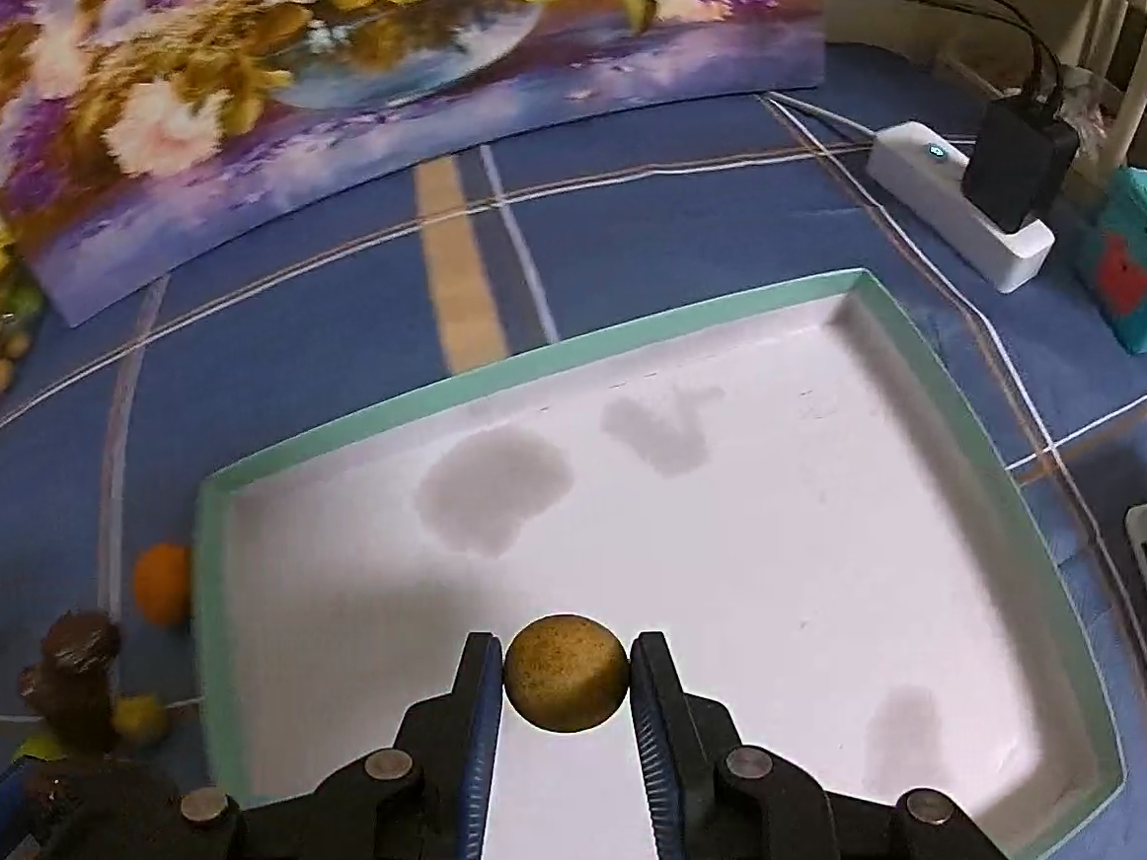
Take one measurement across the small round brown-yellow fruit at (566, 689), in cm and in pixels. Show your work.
Real size ≈ 2.3 cm
Endpoints: (566, 613), (566, 733)
Size in the image = 733 - 613 = 120 px
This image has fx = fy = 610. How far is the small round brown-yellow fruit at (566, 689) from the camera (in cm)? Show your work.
Depth = focal length × real size / size in the image = 610 × 2.3 / 120 = 11.7 cm
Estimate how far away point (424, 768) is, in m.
0.076
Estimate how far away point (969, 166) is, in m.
0.223
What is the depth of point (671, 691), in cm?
9.3
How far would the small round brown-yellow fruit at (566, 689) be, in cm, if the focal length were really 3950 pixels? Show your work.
Depth = focal length × real size / size in the image = 3950 × 2.3 / 120 = 75.7 cm
